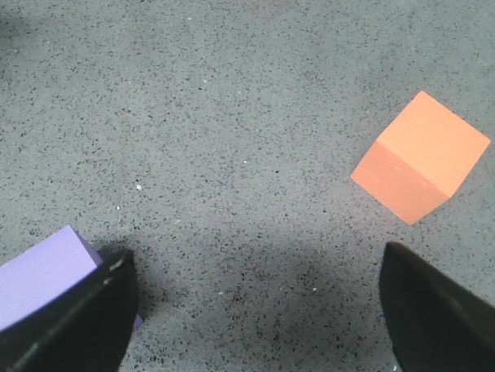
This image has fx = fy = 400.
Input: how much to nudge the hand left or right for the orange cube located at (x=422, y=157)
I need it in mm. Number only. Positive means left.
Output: -106
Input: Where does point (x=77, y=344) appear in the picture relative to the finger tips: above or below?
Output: below
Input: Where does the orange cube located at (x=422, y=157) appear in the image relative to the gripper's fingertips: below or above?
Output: above
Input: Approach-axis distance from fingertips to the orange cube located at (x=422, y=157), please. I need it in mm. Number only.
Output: 158
